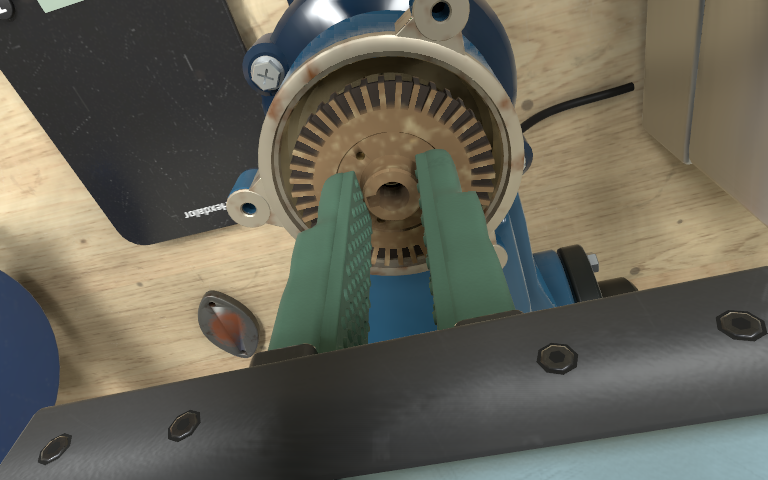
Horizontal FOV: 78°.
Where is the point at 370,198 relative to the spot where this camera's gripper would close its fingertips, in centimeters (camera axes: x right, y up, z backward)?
(-0.7, -0.3, -0.4)

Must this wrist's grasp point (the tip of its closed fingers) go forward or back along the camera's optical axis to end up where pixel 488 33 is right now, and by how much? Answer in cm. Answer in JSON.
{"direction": "forward", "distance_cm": 4.3}

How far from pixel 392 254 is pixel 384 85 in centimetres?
6.2

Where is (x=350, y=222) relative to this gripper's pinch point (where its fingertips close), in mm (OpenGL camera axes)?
(-11, -12, 26)

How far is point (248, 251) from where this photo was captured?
44.3 centimetres

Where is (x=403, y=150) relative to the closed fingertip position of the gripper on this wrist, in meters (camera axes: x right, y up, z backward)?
(0.003, 0.012, 0.004)

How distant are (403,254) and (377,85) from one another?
6.2 cm

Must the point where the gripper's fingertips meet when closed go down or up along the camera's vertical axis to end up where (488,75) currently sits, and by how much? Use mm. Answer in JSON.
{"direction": "up", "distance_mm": 33}

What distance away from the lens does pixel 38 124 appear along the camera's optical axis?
371mm

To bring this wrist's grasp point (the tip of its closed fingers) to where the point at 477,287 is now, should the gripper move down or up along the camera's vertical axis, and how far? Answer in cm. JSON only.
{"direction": "down", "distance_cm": 2.5}

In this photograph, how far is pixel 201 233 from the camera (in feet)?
1.41

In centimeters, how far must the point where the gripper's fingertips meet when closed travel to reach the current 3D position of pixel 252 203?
5.2

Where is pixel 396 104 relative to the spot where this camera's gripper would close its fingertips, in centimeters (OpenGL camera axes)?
(0.1, 2.3, 1.3)

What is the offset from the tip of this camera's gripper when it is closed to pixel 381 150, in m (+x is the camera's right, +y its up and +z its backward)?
(-0.003, 0.012, 0.004)

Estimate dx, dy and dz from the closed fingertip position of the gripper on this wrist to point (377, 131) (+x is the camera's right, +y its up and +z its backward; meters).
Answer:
(-0.005, 0.016, 0.008)

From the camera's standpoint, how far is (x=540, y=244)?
439 mm

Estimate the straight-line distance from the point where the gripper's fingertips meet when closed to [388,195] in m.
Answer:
0.008

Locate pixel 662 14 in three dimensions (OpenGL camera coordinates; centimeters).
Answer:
(17.3, 14.0, -29.6)

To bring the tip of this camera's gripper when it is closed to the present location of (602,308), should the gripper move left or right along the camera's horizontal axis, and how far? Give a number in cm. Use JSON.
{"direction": "right", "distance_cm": 2.6}

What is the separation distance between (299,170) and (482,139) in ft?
0.19
